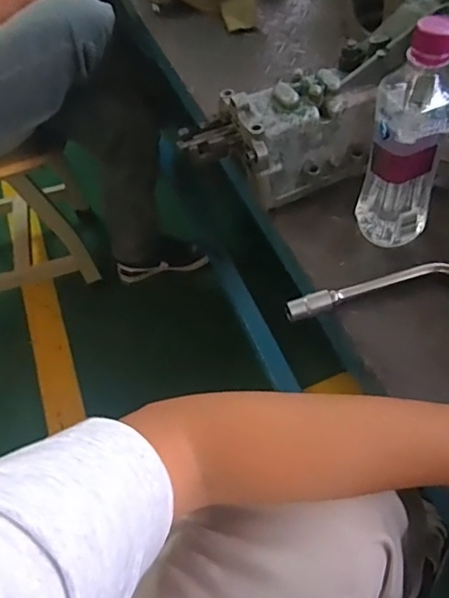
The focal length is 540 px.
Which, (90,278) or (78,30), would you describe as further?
(90,278)

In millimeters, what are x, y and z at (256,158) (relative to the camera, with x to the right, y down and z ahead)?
(32, -137, 526)

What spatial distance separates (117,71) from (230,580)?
1024 millimetres

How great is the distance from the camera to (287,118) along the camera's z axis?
0.538 meters

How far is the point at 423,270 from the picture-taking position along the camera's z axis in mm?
477

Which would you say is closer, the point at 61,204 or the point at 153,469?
the point at 153,469

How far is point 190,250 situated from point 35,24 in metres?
0.665

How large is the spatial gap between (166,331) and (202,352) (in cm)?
11.7

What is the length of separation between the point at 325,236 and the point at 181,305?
0.956m

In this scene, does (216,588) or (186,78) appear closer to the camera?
(216,588)

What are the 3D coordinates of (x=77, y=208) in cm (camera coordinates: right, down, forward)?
(-44.3, -27.1, 163.9)

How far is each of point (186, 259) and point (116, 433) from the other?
3.918 ft

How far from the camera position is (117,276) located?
1.459 meters

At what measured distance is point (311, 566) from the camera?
30.5 centimetres

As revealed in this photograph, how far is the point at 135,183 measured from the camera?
51.45 inches

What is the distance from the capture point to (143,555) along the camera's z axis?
0.249 m

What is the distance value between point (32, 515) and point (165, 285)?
4.177 ft

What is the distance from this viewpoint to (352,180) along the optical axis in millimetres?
578

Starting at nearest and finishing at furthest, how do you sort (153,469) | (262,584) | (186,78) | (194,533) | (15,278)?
(153,469)
(262,584)
(194,533)
(186,78)
(15,278)

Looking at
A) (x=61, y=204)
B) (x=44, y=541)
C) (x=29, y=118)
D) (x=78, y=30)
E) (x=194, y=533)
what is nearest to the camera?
(x=44, y=541)

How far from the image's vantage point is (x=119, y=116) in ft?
3.866

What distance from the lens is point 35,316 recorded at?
1412mm

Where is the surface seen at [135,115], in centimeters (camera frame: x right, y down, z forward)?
(-19.4, -40.0, 118.4)
